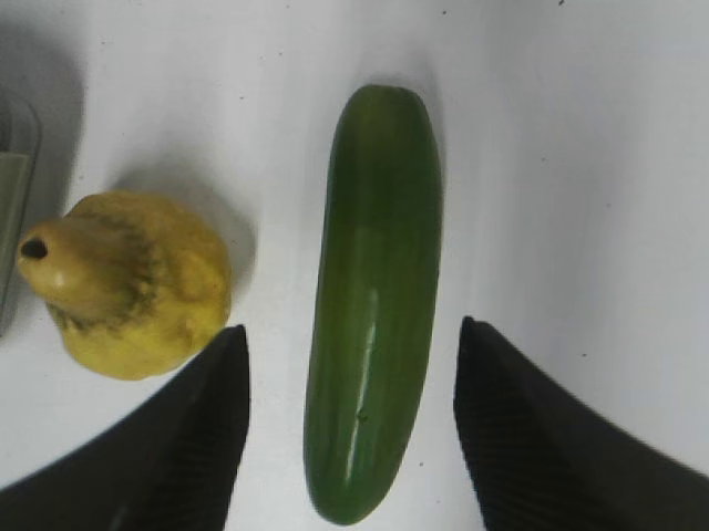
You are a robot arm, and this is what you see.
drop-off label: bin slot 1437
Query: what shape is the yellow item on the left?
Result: rounded with a tapered neck
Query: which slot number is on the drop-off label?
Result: slot 1437
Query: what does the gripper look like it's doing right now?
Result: lining up to grasp something
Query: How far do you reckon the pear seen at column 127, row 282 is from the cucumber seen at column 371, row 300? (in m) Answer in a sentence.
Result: Measured point to point, the pear seen at column 127, row 282 and the cucumber seen at column 371, row 300 are 0.082 metres apart.
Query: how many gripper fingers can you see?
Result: There are two gripper fingers in view.
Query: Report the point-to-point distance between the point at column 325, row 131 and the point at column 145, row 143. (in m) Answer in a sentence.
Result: Between the point at column 325, row 131 and the point at column 145, row 143, the distance is 0.078 metres.
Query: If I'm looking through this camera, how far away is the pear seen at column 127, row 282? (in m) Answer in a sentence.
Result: The camera sees the pear seen at column 127, row 282 at a depth of 0.175 metres.
